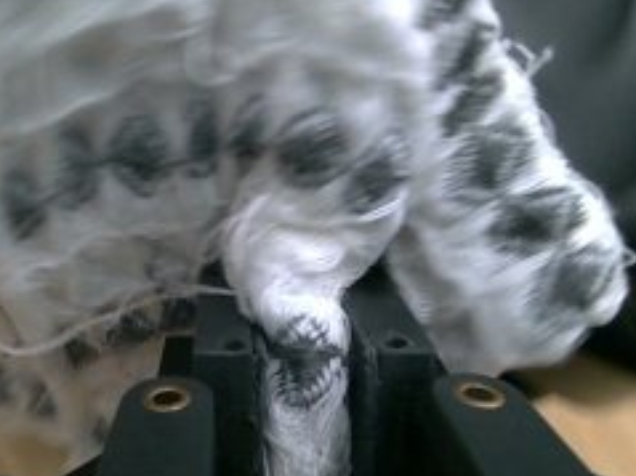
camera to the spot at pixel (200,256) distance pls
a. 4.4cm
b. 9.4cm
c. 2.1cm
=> b
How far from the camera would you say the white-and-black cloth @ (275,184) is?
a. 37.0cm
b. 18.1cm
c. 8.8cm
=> c
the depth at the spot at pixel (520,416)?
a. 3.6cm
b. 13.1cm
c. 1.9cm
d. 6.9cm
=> d
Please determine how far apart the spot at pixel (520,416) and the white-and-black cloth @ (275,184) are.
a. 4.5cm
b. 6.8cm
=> a
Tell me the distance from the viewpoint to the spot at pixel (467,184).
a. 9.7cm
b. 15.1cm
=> a
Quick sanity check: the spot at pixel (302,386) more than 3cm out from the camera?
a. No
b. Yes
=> b
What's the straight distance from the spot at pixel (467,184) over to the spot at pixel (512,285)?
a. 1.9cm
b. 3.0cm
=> a
